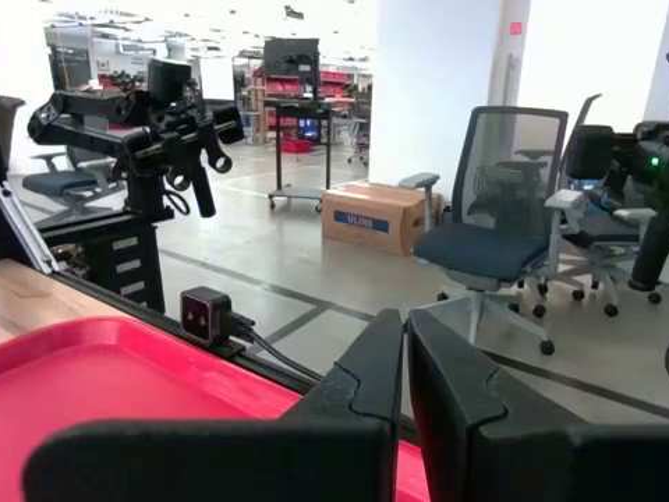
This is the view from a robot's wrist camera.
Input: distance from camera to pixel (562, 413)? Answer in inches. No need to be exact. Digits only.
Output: 2
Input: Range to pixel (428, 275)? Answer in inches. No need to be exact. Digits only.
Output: 109
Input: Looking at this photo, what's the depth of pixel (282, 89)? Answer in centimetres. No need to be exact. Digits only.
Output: 387
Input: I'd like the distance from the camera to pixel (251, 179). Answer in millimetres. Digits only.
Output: 5040
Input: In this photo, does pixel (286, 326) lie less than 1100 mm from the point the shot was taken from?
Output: Nope
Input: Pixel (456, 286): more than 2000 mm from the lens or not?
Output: Yep
